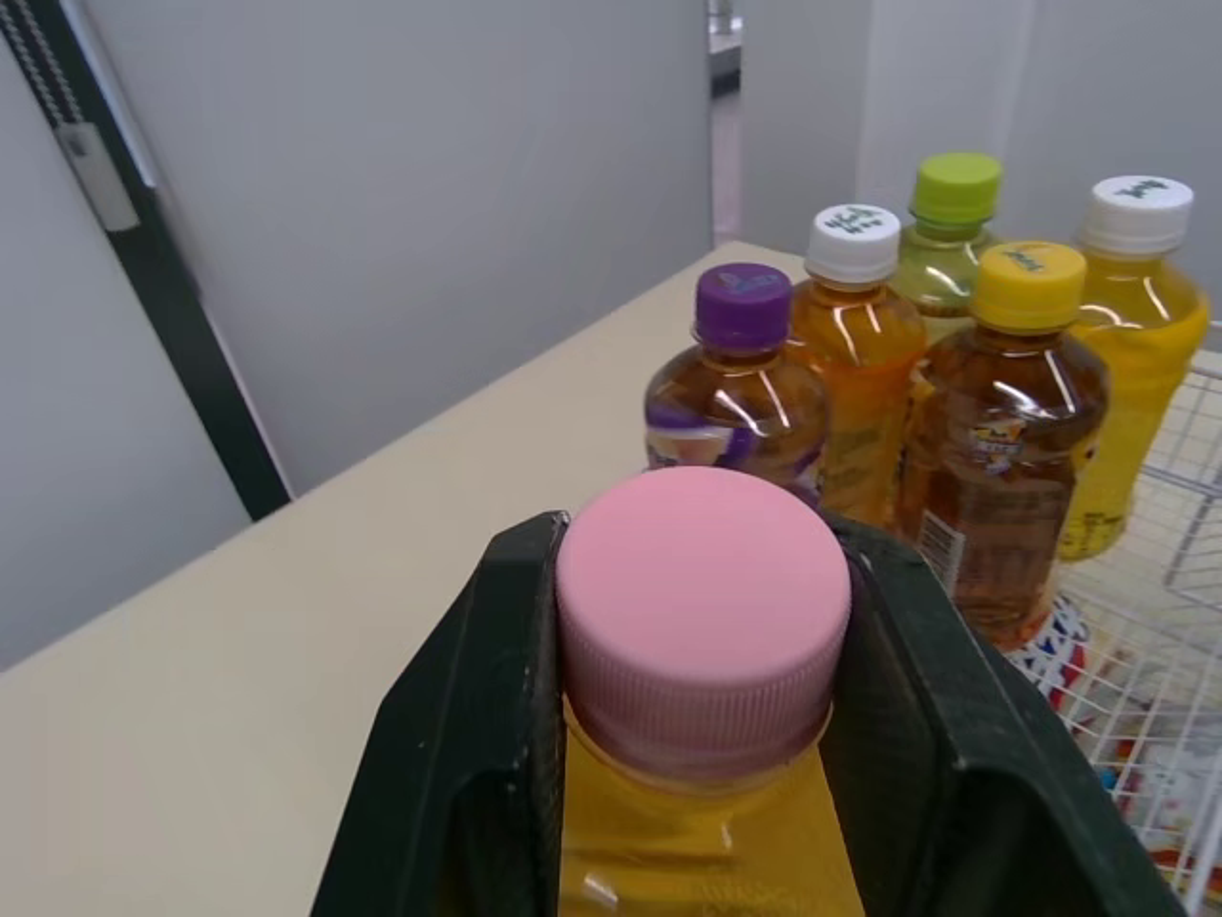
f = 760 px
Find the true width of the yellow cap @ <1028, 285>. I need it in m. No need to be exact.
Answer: The true width of the yellow cap @ <1028, 285> is 0.03 metres.
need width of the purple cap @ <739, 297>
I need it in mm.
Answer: To fit around the purple cap @ <739, 297>, the fingers should spread 28 millimetres.
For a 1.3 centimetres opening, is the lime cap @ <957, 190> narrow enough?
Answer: No
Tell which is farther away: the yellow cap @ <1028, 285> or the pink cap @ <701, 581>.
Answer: Between the yellow cap @ <1028, 285> and the pink cap @ <701, 581>, the greater distance from the camera belongs to the yellow cap.
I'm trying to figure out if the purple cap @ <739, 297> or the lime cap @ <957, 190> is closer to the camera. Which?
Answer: Depth-wise, of the purple cap @ <739, 297> and the lime cap @ <957, 190>, the nearer is the purple cap.
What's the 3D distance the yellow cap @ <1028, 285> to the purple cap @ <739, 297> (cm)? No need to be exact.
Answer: The yellow cap @ <1028, 285> and the purple cap @ <739, 297> sit about 8 centimetres from each other.
